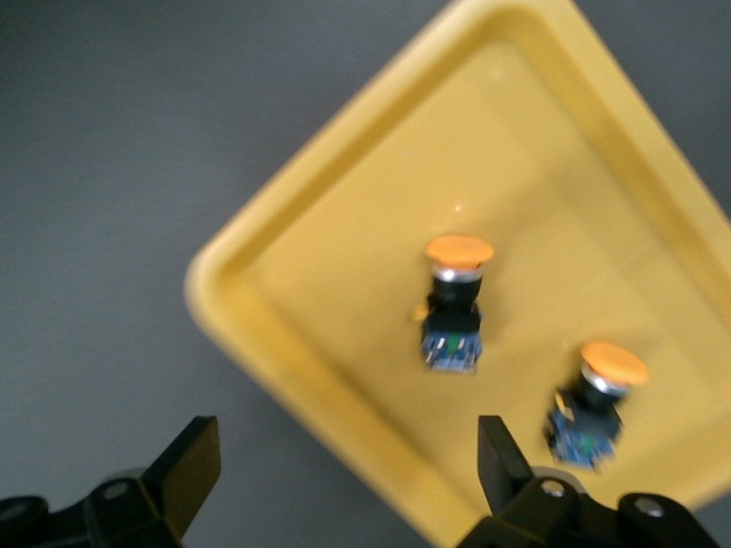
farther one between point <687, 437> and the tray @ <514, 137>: point <687, 437>
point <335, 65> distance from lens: 0.26 m
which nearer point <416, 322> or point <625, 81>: point <625, 81>
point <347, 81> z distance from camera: 0.26 m
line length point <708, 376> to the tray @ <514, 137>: 0.21 m
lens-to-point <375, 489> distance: 0.35 m
